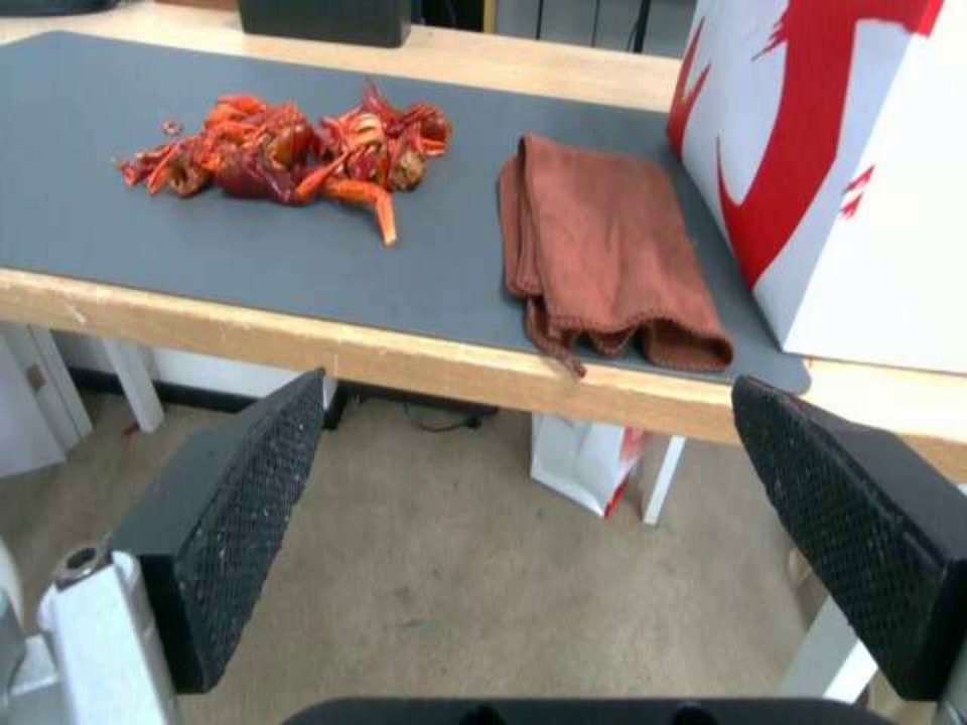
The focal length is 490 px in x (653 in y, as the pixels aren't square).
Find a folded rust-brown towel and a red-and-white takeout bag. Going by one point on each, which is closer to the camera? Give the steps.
Folded rust-brown towel: pixel (600, 246), depth: about 32.4 cm
Red-and-white takeout bag: pixel (845, 170), depth: about 24.5 cm
Comparison: 24.5 < 32.4
Closer: red-and-white takeout bag
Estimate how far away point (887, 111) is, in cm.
22.5
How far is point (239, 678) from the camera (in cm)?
86.4
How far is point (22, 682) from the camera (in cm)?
6.6
